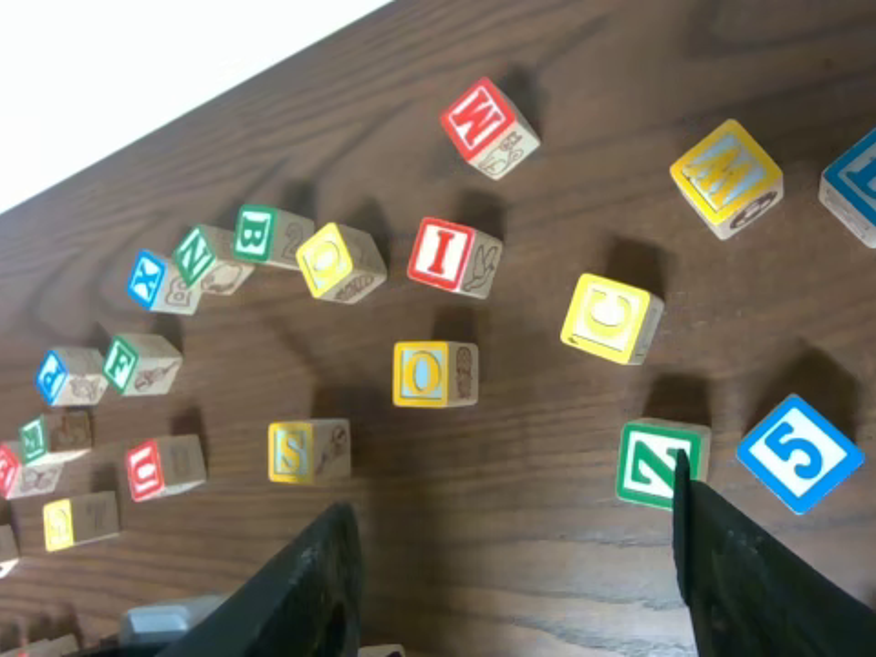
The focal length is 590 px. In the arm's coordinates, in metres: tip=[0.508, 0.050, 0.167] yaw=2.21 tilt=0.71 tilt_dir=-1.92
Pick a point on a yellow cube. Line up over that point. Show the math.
Yellow cube: pixel (614, 311)
Going straight down, the gripper lands at: (666, 469)
Error right in the image: about -0.018 m
Error up in the image: about 0.061 m
Image right, in the arm's axes = (cos(yaw), sin(yaw)) = (cos(2.21), sin(2.21)) = (-0.597, 0.803)
Image up, in the arm's axes = (-sin(yaw), cos(yaw)) = (-0.803, -0.597)
Move = error right * image right + error up * image up = -0.018 * (-0.597, 0.803) + 0.061 * (-0.803, -0.597) = (-0.038, -0.051) m
Target = tip + move = (0.508, 0.050) + (-0.038, -0.051) = (0.470, -0.001) m
Length of the move = sqrt((-0.038)^2 + (-0.051)^2) = 0.064 m
Lined up to begin with (within 0.02 m)? 0.064 >= 0.02, so no
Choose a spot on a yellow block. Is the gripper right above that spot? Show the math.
Yellow block: pixel (322, 254)
Going straight down, the gripper lands at: (666, 469)
Error right in the image: about -0.168 m
Error up in the image: about 0.101 m
Image right, in the arm's axes = (cos(yaw), sin(yaw)) = (cos(2.21), sin(2.21)) = (-0.597, 0.803)
Image up, in the arm's axes = (-sin(yaw), cos(yaw)) = (-0.803, -0.597)
Move = error right * image right + error up * image up = -0.168 * (-0.597, 0.803) + 0.101 * (-0.803, -0.597) = (0.019, -0.195) m
Target = tip + move = (0.508, 0.050) + (0.019, -0.195) = (0.527, -0.145) m
Length of the move = sqrt(0.019^2 + (-0.195)^2) = 0.196 m
Lined up (within 0.02 m)? 0.196 >= 0.02, so no
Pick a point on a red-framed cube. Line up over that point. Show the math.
Red-framed cube: pixel (457, 254)
Going straight down, the gripper lands at: (666, 469)
Error right in the image: about -0.090 m
Error up in the image: about 0.092 m
Image right, in the arm's axes = (cos(yaw), sin(yaw)) = (cos(2.21), sin(2.21)) = (-0.597, 0.803)
Image up, in the arm's axes = (-sin(yaw), cos(yaw)) = (-0.803, -0.597)
Move = error right * image right + error up * image up = -0.090 * (-0.597, 0.803) + 0.092 * (-0.803, -0.597) = (-0.020, -0.127) m
Target = tip + move = (0.508, 0.050) + (-0.020, -0.127) = (0.488, -0.077) m
Length of the move = sqrt((-0.020)^2 + (-0.127)^2) = 0.129 m
Lined up to begin with (within 0.02 m)? 0.129 >= 0.02, so no
